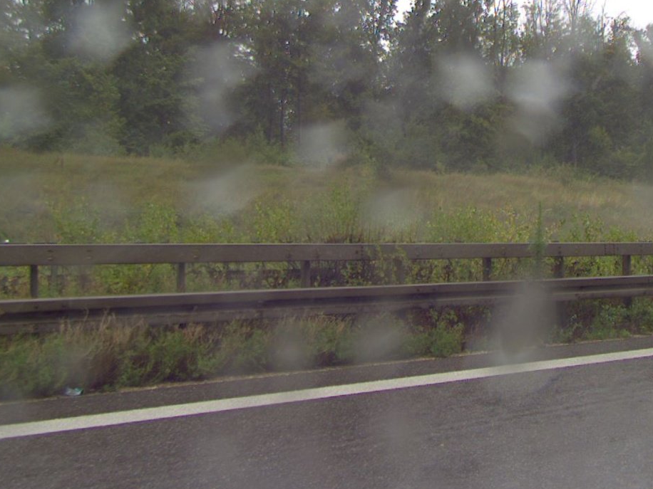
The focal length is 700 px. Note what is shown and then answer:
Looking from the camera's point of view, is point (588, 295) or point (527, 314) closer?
point (527, 314)

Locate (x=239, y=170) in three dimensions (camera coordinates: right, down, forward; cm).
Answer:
(-483, -395, 3905)

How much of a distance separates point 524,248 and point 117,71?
45895 mm

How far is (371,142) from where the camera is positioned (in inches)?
2228

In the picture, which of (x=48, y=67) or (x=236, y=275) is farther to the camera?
(x=48, y=67)

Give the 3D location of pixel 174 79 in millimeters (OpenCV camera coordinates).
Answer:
(-13212, -13818, 61040)

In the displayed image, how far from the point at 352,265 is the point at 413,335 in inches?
41.5

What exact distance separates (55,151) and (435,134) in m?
38.8

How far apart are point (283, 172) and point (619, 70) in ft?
95.5

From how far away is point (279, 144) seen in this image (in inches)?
2199

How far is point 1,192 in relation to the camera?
1202 inches

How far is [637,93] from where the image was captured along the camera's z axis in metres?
12.5

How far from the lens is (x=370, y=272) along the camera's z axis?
791cm

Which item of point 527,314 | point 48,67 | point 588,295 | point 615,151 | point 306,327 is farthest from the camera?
point 48,67

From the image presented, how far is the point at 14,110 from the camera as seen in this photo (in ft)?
146

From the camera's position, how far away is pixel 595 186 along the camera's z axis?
13.0 meters

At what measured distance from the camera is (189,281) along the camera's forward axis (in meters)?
7.79

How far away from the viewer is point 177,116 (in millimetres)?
51620

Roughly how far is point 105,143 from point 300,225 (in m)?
34.2

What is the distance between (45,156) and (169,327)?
31.9 metres

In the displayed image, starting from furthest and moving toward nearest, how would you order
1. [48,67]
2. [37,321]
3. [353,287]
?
1. [48,67]
2. [353,287]
3. [37,321]

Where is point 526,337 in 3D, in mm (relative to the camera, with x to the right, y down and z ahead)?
(2453, 1100, 8575)

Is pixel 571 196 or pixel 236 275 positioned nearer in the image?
pixel 236 275
